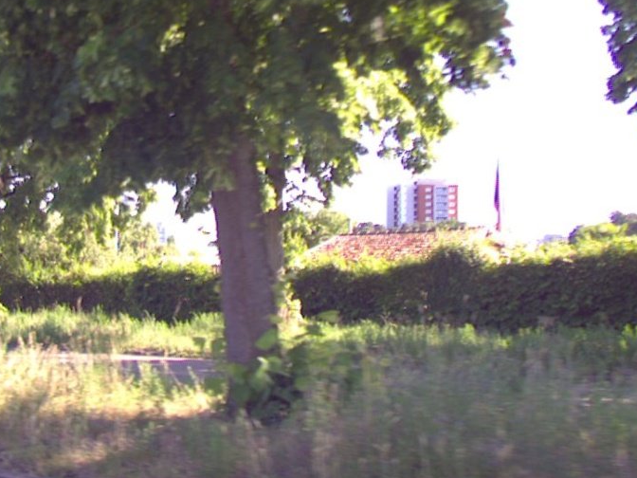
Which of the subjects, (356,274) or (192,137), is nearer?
(192,137)

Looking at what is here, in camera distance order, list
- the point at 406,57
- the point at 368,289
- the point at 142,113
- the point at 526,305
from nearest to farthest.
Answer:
the point at 142,113, the point at 406,57, the point at 526,305, the point at 368,289

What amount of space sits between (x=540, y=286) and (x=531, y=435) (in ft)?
65.5

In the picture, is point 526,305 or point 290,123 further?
point 526,305

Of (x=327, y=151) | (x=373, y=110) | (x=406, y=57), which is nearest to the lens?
(x=327, y=151)

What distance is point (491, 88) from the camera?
8658 millimetres

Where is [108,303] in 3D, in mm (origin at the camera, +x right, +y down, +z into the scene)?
(-8087, 2385, 35879)

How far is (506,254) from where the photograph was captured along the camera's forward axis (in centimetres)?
2573

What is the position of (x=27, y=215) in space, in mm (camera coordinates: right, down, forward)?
(-9468, -788, 29868)

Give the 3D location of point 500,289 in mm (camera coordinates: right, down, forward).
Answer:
(4408, 1271, 25553)

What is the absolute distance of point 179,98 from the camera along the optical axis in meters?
7.09

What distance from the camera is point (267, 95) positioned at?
259 inches

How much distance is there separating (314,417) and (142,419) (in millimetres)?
2047

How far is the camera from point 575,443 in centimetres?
603

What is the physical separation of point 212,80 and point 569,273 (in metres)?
19.1

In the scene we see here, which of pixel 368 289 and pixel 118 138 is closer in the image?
pixel 118 138

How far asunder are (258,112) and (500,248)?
19.3 metres

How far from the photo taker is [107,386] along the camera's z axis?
922 cm

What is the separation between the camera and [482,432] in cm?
606

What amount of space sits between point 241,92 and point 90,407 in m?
3.51

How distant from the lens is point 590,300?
24379mm

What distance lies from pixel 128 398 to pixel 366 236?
78.1ft

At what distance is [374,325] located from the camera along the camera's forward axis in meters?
27.3
